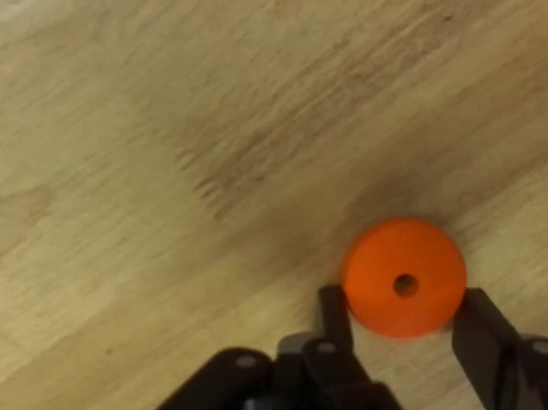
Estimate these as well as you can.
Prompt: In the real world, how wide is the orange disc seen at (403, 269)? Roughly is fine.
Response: About 4 centimetres

